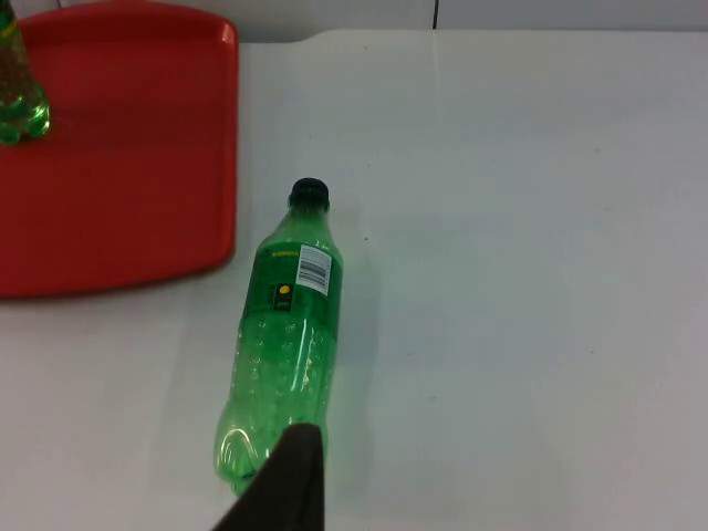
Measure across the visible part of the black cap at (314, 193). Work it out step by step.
Physical size: about 2.8 cm
Endpoints: (292, 191), (328, 195)
Apparent size = sqrt((328 - 292)^2 + (195 - 191)^2) = 36 px
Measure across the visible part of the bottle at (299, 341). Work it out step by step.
Physical size: about 6.1 cm
Endpoints: (239, 328), (335, 349)
Apparent size = sqrt((335 - 239)^2 + (349 - 328)^2) = 98 px
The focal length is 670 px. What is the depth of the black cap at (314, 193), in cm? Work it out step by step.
Distance = focal length * physical size / apparent size = 670 * 2.8 / 36 = 52.1 cm
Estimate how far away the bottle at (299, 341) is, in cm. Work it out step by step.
Distance = focal length * physical size / apparent size = 670 * 6.1 / 98 = 41.7 cm
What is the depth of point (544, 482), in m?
0.405
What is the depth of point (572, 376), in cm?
45.2
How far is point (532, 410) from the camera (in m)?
0.435
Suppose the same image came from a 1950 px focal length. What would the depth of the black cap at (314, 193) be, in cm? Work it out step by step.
Distance = focal length * physical size / apparent size = 1950 * 2.8 / 36 = 151.7 cm
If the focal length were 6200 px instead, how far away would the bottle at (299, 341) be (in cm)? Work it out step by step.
Distance = focal length * physical size / apparent size = 6200 * 6.1 / 98 = 385.9 cm
